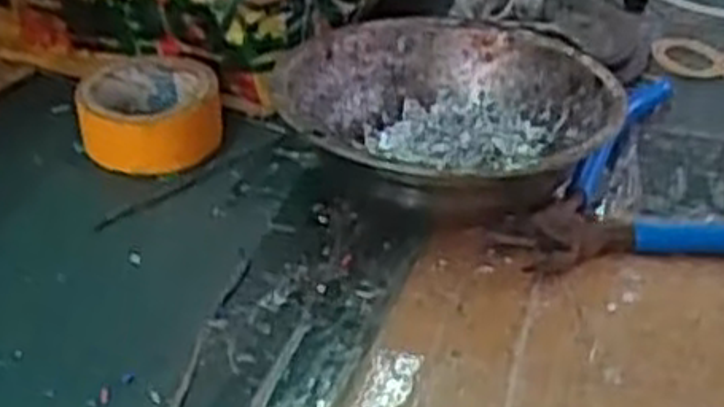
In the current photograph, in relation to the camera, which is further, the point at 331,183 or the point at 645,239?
the point at 331,183

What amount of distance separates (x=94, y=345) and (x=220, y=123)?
0.422ft

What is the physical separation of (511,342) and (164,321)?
0.112 m

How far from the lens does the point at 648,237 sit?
0.401m

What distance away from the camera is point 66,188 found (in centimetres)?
44.8

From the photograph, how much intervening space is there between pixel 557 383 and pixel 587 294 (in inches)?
1.80

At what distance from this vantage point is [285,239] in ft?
1.376

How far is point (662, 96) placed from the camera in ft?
1.625

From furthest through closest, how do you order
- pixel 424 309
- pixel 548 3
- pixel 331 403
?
pixel 548 3 → pixel 424 309 → pixel 331 403

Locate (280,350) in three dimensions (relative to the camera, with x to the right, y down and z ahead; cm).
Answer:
(-2.6, 4.7, 37.0)

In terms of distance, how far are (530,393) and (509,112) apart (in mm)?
161

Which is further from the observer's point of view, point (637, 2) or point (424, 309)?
point (637, 2)

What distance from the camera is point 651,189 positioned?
0.444 meters

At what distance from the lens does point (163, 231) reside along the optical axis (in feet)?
1.378

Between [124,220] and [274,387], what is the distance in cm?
10.5

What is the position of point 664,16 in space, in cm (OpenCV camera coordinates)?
(15.0, -9.3, 56.5)

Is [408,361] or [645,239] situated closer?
[408,361]

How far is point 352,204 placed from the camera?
1.414 feet

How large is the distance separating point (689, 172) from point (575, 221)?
0.077 metres

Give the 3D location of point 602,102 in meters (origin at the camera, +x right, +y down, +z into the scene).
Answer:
(0.091, -0.038, 0.430)

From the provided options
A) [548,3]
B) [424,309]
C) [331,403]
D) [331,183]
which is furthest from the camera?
[548,3]

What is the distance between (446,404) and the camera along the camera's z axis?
34.1 centimetres

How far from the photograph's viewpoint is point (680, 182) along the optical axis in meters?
0.449
